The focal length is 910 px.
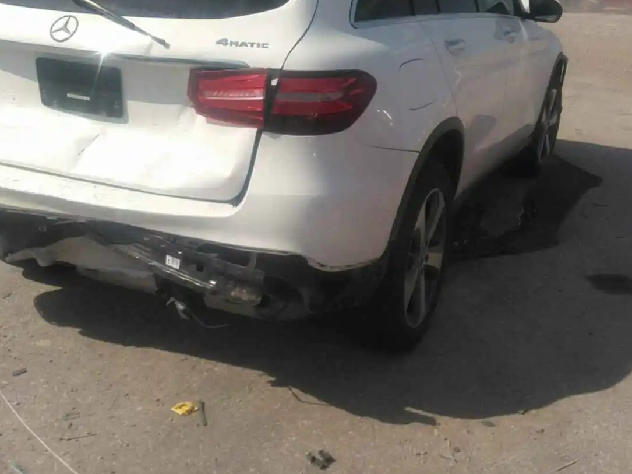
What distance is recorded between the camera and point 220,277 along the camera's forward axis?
3.07 metres

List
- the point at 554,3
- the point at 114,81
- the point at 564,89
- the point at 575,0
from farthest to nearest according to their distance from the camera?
the point at 575,0, the point at 564,89, the point at 554,3, the point at 114,81

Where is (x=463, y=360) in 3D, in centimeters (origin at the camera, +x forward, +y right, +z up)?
(388, 63, -53)

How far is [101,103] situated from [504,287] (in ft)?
7.86

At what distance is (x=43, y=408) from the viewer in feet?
11.2

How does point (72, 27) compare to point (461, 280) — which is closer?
point (72, 27)

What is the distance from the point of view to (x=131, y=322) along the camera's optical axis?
4.10 m

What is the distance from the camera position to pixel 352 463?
3146 millimetres

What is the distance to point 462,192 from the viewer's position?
14.9 ft

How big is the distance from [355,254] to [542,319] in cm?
155

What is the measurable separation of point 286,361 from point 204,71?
1.37 meters

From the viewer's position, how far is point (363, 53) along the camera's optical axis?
3146mm

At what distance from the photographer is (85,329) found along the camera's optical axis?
403cm

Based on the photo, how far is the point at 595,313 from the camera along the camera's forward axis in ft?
14.5

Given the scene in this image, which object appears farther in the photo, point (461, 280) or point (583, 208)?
point (583, 208)

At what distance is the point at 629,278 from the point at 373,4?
7.71ft

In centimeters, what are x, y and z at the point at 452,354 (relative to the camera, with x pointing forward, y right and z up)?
(394, 59, -51)

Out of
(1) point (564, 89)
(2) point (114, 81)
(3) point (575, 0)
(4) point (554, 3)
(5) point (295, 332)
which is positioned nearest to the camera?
(2) point (114, 81)

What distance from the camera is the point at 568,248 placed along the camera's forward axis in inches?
208

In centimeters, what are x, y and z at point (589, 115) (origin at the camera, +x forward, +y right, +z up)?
(937, 287, 128)

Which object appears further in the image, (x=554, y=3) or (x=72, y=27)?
(x=554, y=3)

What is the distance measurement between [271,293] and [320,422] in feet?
1.97

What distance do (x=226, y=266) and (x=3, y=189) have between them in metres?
0.88
